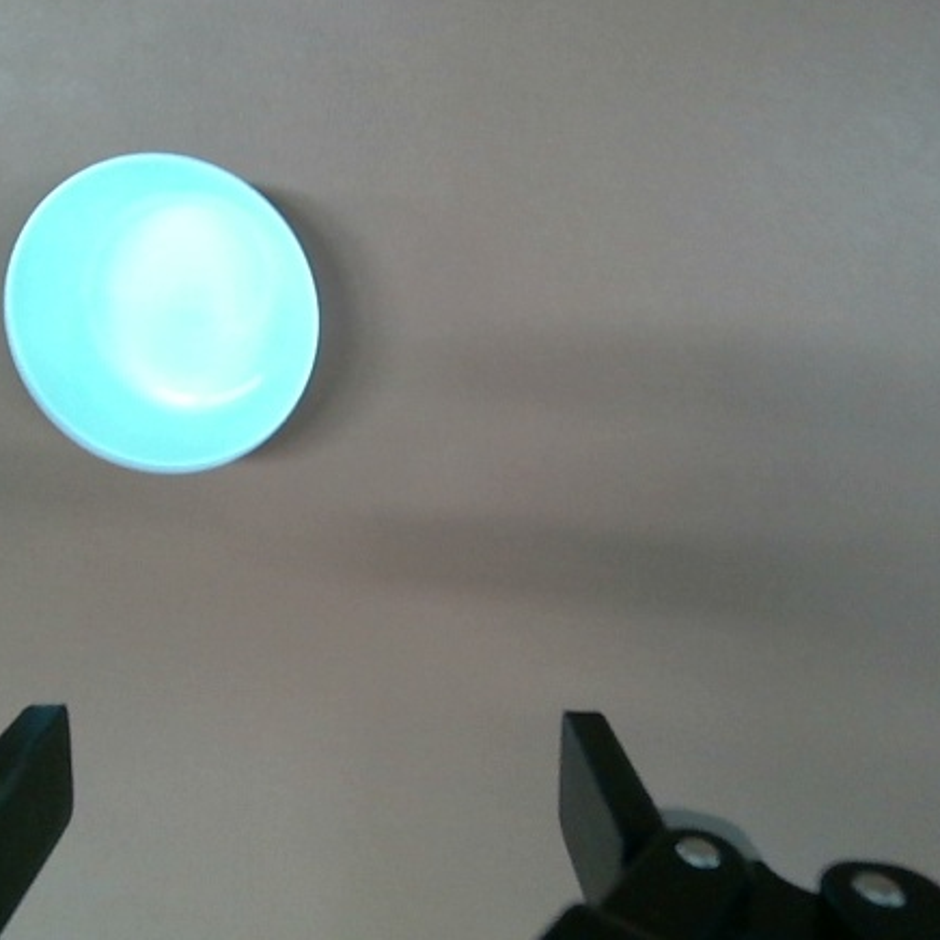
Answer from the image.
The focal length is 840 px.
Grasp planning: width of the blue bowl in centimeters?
11.9 centimeters
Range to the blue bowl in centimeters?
35.1 centimeters
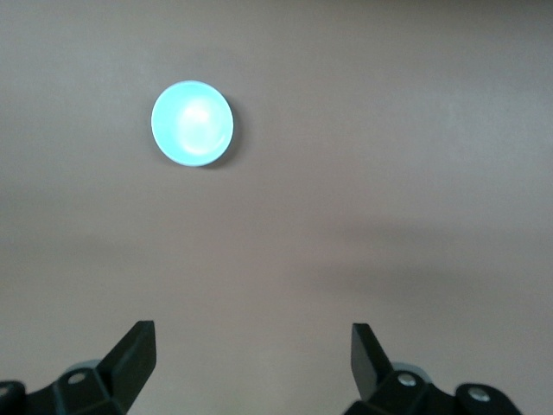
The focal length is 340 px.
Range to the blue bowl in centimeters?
52.4 centimeters
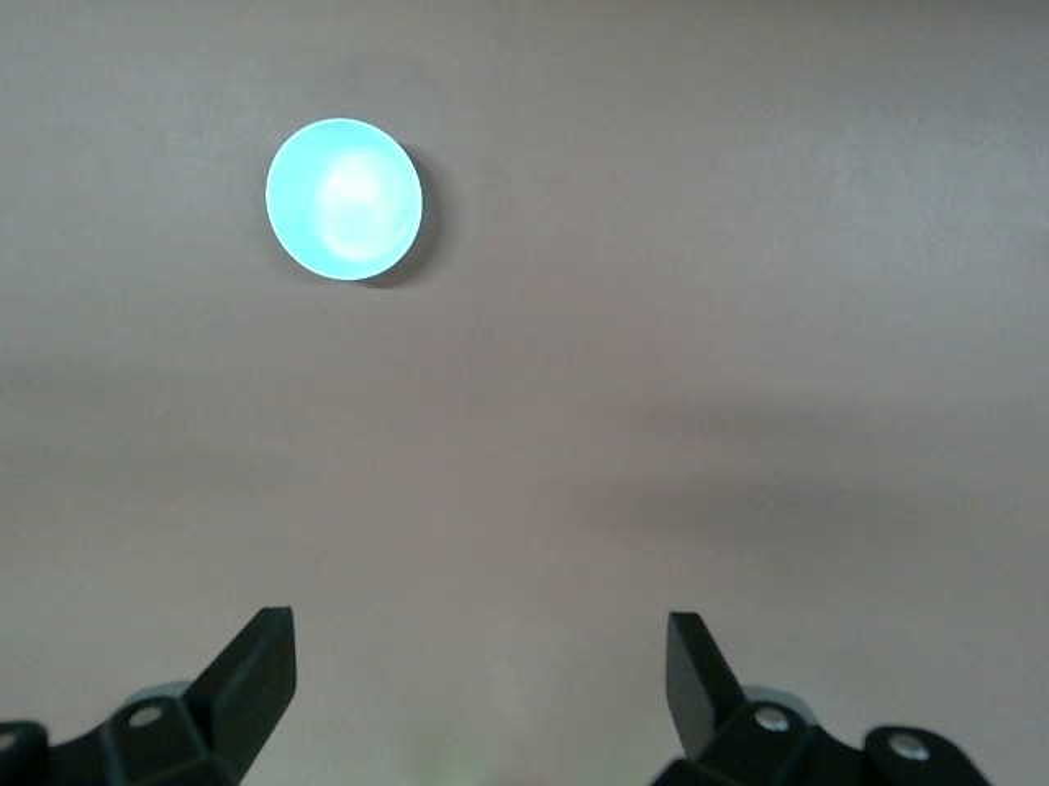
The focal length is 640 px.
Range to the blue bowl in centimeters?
52.2 centimeters
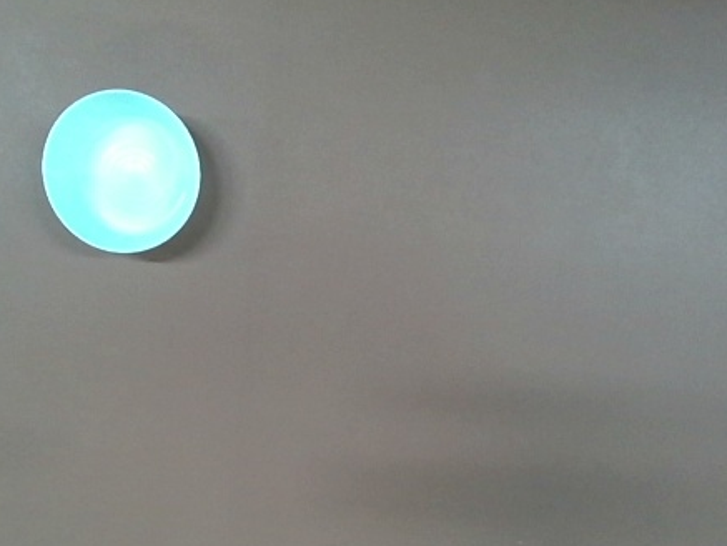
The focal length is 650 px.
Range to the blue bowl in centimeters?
52.4 centimeters
